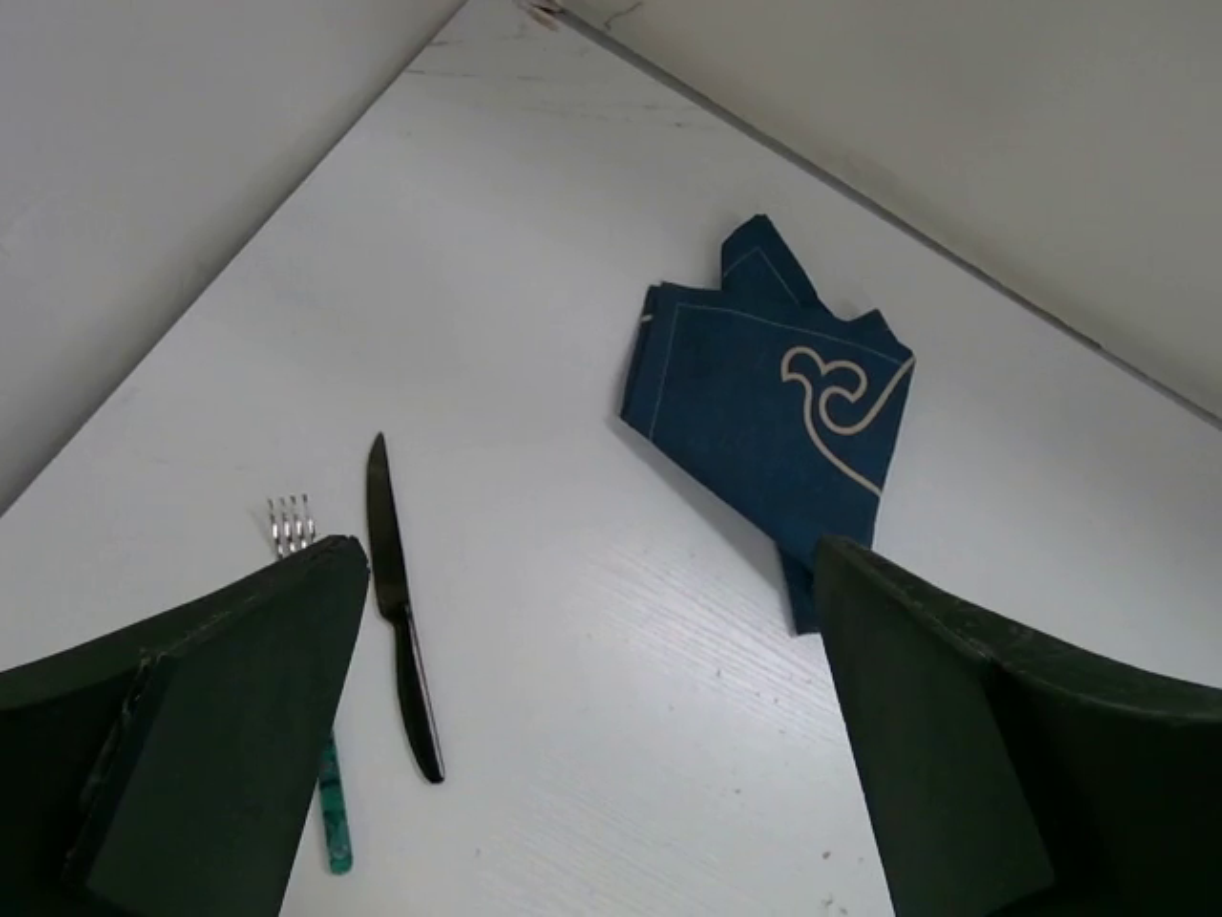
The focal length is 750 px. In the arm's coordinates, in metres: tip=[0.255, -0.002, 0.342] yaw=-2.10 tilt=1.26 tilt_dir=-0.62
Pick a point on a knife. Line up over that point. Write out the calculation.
Knife: pixel (392, 593)
Going straight down, the gripper lands at: (472, 682)
Error right in the picture: about -0.051 m
Error up in the picture: about 0.052 m
Picture right, in the arm's axes = (cos(yaw), sin(yaw)) = (cos(-2.10), sin(-2.10)) = (-0.505, -0.863)
Picture up, in the arm's axes = (-sin(yaw), cos(yaw)) = (0.863, -0.505)
Move = error right * picture right + error up * picture up = -0.051 * (-0.505, -0.863) + 0.052 * (0.863, -0.505) = (0.071, 0.018) m
New position = tip + move = (0.255, -0.002) + (0.071, 0.018) = (0.326, 0.016) m
Distance to move = sqrt(0.071^2 + 0.018^2) = 0.073 m
Lined up to begin with (within 0.02 m)? 0.073 >= 0.02, so no
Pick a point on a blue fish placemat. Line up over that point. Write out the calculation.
Blue fish placemat: pixel (770, 396)
Going straight down, the gripper lands at: (472, 682)
Error right in the picture: about 0.194 m
Error up in the picture: about 0.195 m
Picture right, in the arm's axes = (cos(yaw), sin(yaw)) = (cos(-2.10), sin(-2.10)) = (-0.505, -0.863)
Picture up, in the arm's axes = (-sin(yaw), cos(yaw)) = (0.863, -0.505)
Move = error right * picture right + error up * picture up = 0.194 * (-0.505, -0.863) + 0.195 * (0.863, -0.505) = (0.070, -0.266) m
New position = tip + move = (0.255, -0.002) + (0.070, -0.266) = (0.325, -0.268) m
Distance to move = sqrt(0.070^2 + (-0.266)^2) = 0.275 m
Lined up to begin with (within 0.02 m)? 0.275 >= 0.02, so no
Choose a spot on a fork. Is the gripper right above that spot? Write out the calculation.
Fork: pixel (291, 514)
Going straight down, the gripper lands at: (472, 682)
Error right in the picture: about -0.115 m
Error up in the picture: about 0.097 m
Picture right, in the arm's axes = (cos(yaw), sin(yaw)) = (cos(-2.10), sin(-2.10)) = (-0.505, -0.863)
Picture up, in the arm's axes = (-sin(yaw), cos(yaw)) = (0.863, -0.505)
Move = error right * picture right + error up * picture up = -0.115 * (-0.505, -0.863) + 0.097 * (0.863, -0.505) = (0.142, 0.050) m
New position = tip + move = (0.255, -0.002) + (0.142, 0.050) = (0.397, 0.048) m
Distance to move = sqrt(0.142^2 + 0.050^2) = 0.151 m
Lined up (within 0.02 m)? 0.151 >= 0.02, so no
